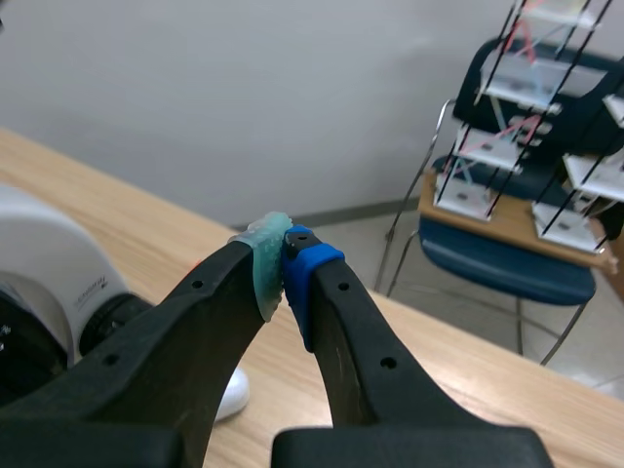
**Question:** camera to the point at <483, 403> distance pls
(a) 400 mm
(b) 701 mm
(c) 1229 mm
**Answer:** a

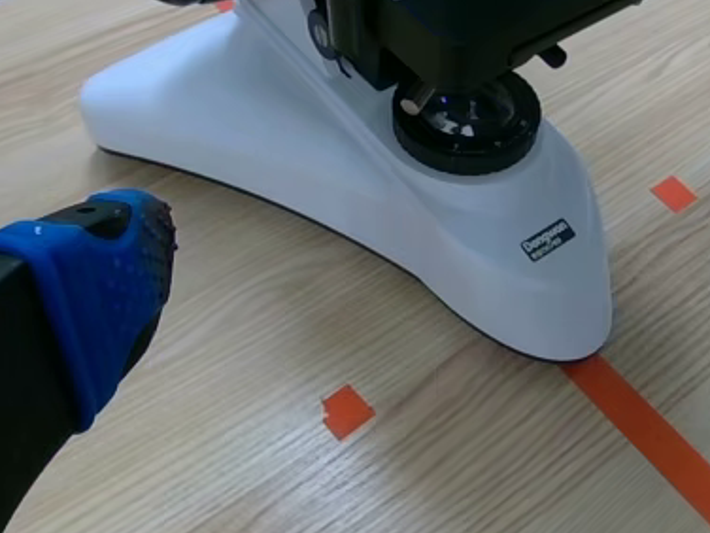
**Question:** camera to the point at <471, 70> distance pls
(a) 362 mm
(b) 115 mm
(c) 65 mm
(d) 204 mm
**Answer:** d

